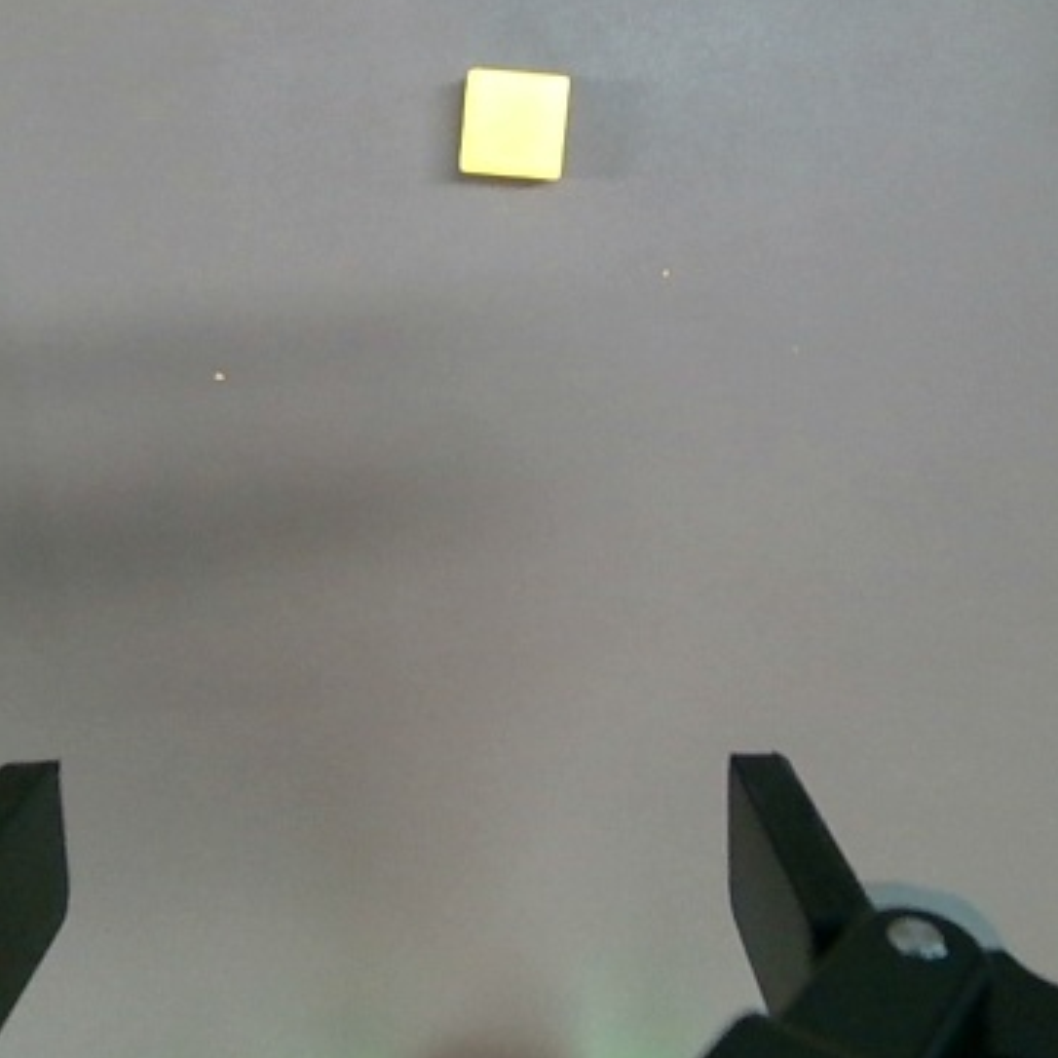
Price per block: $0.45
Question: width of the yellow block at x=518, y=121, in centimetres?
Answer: 5.3

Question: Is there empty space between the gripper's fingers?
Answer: Yes, the space between them is empty.

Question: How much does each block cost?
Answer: $0.45 per block

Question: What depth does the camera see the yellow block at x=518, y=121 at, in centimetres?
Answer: 54.3

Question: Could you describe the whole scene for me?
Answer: A small yellow square block sits on a plain grey surface near the top of the view. Two dark gripper fingers reach in from the bottom corners, and a few tiny pale specks and soft shadows are scattered on the surface.

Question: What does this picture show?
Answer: It shows a yellow square block on a grey surface, seen from above with a dark gripper's fingers at the lower edges.

